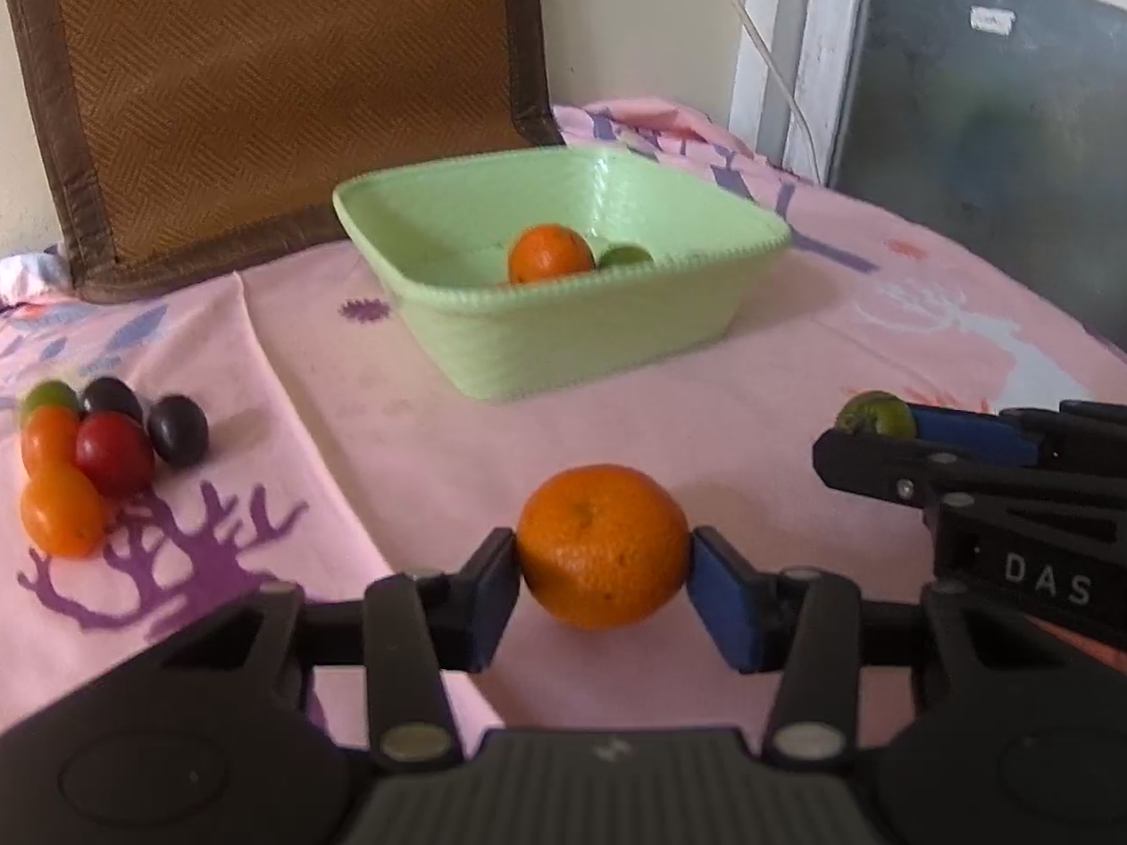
Were the oval orange fruit at <603, 538> and the green fruit at <875, 413> swapped, would the camera then see the oval orange fruit at <603, 538> to the left or right of the green fruit at <875, 413>?
[A] right
[B] left
-> A
Would it be a mistake to describe the green fruit at <875, 413> as being to the left of the oval orange fruit at <603, 538> in this photo?
[A] yes
[B] no
-> A
